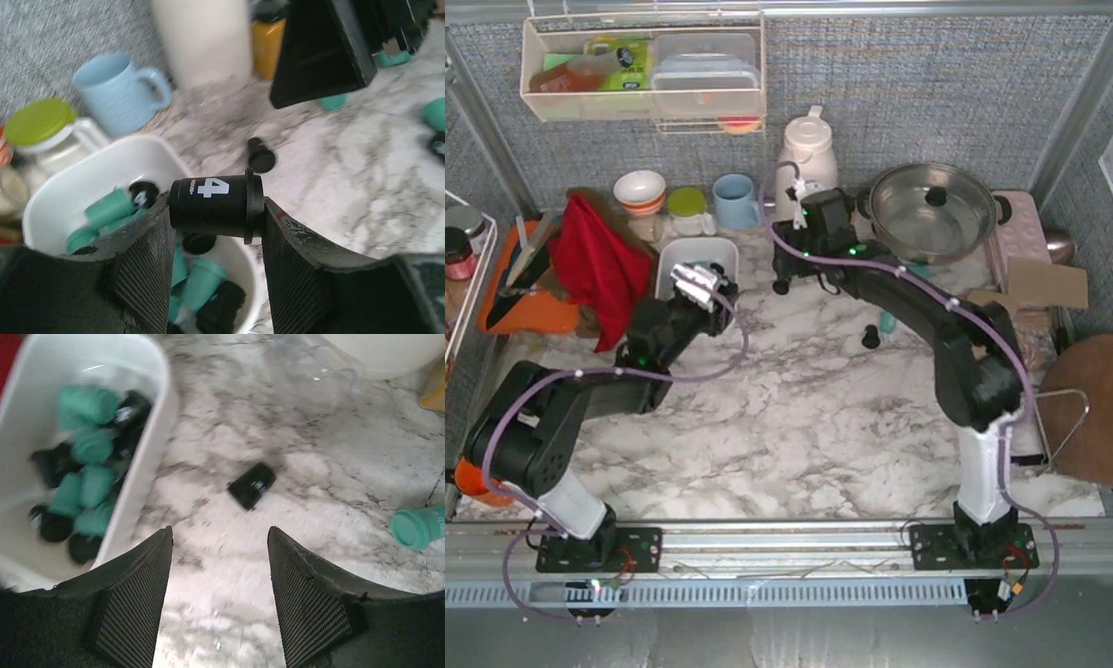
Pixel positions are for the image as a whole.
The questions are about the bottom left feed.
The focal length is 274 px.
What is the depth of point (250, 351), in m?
0.287
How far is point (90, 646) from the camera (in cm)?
6.2
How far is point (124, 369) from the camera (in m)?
0.307
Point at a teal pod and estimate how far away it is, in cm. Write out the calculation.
Location: (419, 527)
Edges: (416, 509), (421, 549)
Span in the image = sqrt((421 - 416)^2 + (549 - 509)^2) = 40 px
Actual span: about 3.3 cm
Distance from the camera = focal length * actual span / span in the image = 274 * 3.3 / 40 = 22.6 cm
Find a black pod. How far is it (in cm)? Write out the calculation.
Location: (252, 485)
Edges: (236, 500), (269, 467)
Span in the image = sqrt((269 - 236)^2 + (500 - 467)^2) = 47 px
Actual span: about 4.5 cm
Distance from the camera = focal length * actual span / span in the image = 274 * 4.5 / 47 = 26.2 cm
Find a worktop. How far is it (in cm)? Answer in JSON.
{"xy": [229, 397], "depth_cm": 28.8}
